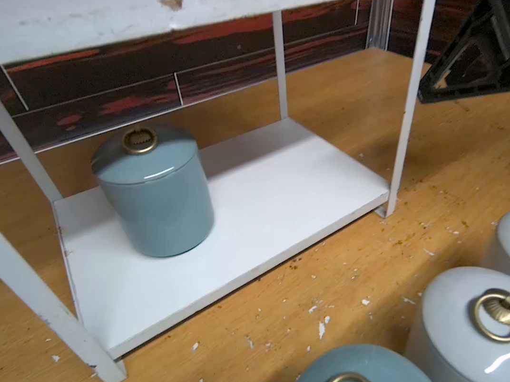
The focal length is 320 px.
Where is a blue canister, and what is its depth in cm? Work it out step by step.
Location: (148, 170)
Edges: (114, 209), (202, 167)
Size in pixels = √((202 - 114)² + (209 - 167)²) = 98 px
Real size ≈ 6.8 cm
Depth = focal length × real size / size in pixels = 320 × 6.8 / 98 = 22.2 cm
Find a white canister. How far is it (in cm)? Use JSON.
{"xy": [506, 362], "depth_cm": 15.3}
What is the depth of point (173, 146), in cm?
22.9
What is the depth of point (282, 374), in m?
0.235
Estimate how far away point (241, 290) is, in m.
0.286
